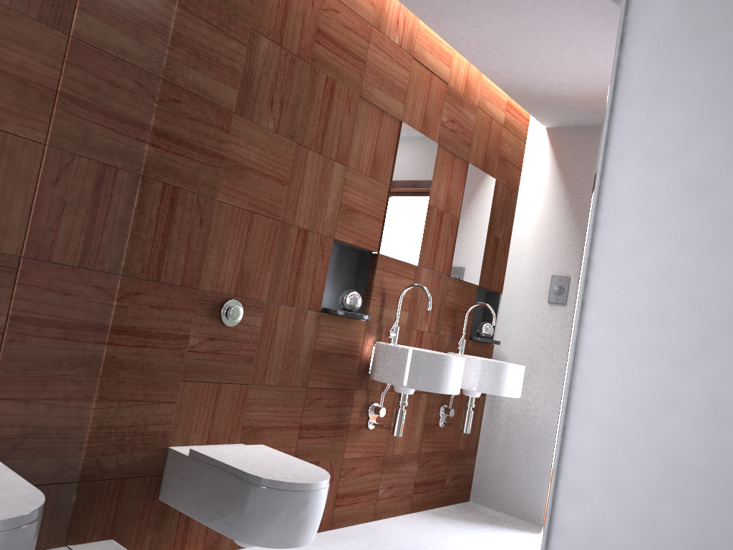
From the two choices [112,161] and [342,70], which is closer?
[342,70]

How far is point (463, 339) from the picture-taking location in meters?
1.18

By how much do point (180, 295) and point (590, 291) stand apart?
44.3 inches

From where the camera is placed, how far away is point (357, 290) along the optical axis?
136cm

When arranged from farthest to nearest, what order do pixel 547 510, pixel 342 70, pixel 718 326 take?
pixel 342 70
pixel 547 510
pixel 718 326

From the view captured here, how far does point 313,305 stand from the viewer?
1431 millimetres

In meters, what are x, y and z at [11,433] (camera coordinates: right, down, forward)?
(-0.98, 0.44, 1.76)

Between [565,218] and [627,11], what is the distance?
1.25ft

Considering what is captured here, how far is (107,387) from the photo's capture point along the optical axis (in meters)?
1.90

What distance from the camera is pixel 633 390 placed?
999mm

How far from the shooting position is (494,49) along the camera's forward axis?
1.25 meters

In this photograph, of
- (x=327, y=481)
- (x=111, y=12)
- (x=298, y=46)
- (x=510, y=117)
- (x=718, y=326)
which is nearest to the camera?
(x=718, y=326)

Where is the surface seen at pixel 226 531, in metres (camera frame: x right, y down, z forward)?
(-0.33, 0.60, 1.48)

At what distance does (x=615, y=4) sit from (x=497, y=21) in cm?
23

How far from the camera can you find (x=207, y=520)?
153cm

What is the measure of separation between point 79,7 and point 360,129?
98 centimetres

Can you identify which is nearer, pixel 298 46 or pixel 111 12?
pixel 298 46

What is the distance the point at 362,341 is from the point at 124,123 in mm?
1120

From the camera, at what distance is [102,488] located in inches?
72.1

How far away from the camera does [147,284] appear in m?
1.87

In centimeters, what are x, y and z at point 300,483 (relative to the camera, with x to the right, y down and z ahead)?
(-14, 45, 137)

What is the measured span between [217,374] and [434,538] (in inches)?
28.0

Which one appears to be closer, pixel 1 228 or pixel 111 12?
pixel 1 228
